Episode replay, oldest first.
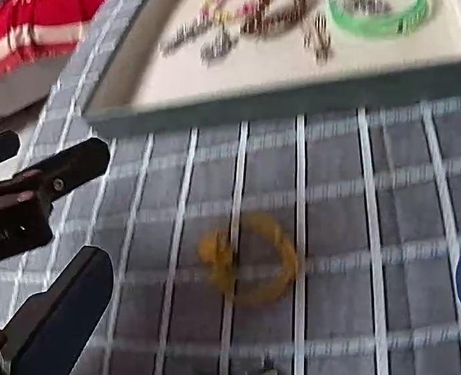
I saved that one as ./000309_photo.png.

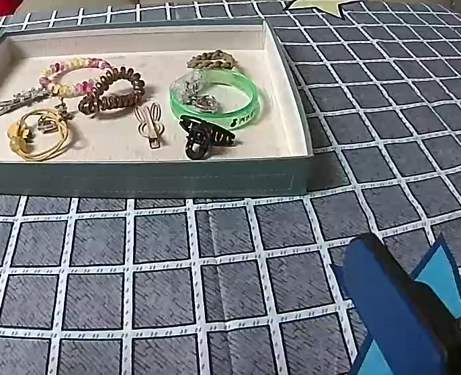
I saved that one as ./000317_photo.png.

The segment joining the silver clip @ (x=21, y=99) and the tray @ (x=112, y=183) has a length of 5.9 inches.
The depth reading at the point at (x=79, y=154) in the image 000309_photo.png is 7.1 inches.
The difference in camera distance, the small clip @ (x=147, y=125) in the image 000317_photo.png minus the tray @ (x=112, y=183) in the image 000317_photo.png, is 2.4 inches.
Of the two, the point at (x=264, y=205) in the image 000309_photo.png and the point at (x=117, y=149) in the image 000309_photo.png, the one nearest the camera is the point at (x=264, y=205) in the image 000309_photo.png.
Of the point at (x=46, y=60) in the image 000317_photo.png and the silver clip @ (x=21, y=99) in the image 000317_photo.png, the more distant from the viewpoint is the point at (x=46, y=60) in the image 000317_photo.png.
